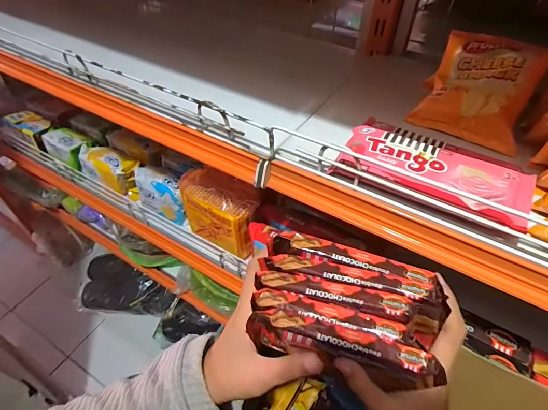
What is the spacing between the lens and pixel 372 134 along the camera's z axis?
358 millimetres

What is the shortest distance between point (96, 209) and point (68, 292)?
532 millimetres

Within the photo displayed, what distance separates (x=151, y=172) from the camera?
668 millimetres

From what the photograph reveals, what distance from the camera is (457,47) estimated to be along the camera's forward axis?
16.35 inches

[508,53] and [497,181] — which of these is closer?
[497,181]

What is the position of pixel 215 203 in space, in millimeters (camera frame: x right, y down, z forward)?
(-95, -3, 556)

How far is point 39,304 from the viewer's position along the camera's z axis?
1231mm

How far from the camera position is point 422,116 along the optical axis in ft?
1.354

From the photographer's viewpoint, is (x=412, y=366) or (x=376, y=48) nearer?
(x=412, y=366)

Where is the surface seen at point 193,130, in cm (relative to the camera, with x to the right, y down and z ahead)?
(-9.5, -8.9, 39.6)

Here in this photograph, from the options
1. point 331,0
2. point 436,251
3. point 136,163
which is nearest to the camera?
point 436,251

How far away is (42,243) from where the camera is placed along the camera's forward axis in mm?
1109

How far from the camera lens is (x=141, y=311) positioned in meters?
1.031

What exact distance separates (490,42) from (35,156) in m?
0.953

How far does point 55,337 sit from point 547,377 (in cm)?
144.4

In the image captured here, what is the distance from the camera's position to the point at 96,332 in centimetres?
115.2

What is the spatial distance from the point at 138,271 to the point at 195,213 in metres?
0.557

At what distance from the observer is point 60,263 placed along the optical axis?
3.893ft

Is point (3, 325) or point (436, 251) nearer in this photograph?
point (436, 251)

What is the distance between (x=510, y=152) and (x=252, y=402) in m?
0.484

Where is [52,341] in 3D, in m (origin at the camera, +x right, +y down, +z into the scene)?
(-0.812, 0.500, 1.264)

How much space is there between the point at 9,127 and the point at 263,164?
81.1 centimetres

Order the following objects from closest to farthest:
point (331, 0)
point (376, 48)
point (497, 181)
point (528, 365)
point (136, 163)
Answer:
point (497, 181)
point (528, 365)
point (376, 48)
point (136, 163)
point (331, 0)
